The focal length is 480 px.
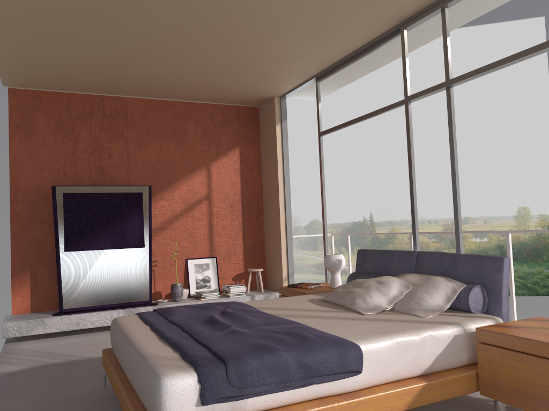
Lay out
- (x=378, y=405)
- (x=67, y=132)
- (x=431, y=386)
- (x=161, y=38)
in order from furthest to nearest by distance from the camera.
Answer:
1. (x=67, y=132)
2. (x=161, y=38)
3. (x=431, y=386)
4. (x=378, y=405)

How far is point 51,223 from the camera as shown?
20.2 ft

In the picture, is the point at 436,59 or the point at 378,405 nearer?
the point at 378,405

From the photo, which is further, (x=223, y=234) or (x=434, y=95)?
(x=434, y=95)

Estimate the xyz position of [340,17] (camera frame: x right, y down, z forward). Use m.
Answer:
(0.62, -1.77, 4.47)

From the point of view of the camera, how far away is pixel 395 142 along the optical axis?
2310 centimetres

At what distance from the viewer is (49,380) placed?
4008 mm

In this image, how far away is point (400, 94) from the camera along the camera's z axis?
23.1 metres

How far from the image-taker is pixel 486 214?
865 inches

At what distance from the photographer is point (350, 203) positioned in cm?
2351

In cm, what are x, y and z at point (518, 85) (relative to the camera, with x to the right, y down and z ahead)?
(1122, -553, 2184)

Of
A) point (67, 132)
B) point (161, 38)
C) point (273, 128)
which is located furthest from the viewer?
point (273, 128)

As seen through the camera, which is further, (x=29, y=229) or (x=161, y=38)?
(x=29, y=229)

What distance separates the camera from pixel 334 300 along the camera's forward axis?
376cm

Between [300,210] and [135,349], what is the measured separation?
21.5m

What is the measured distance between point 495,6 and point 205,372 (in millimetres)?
4149

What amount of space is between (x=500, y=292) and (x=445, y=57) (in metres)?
2.17

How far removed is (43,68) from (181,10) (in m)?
2.24

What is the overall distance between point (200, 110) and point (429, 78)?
1846 centimetres

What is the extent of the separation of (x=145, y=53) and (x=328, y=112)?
19.5 meters

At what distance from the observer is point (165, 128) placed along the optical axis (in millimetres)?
6892

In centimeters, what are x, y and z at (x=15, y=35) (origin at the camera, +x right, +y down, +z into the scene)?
(-248, -163, 455)

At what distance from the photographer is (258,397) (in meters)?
2.27
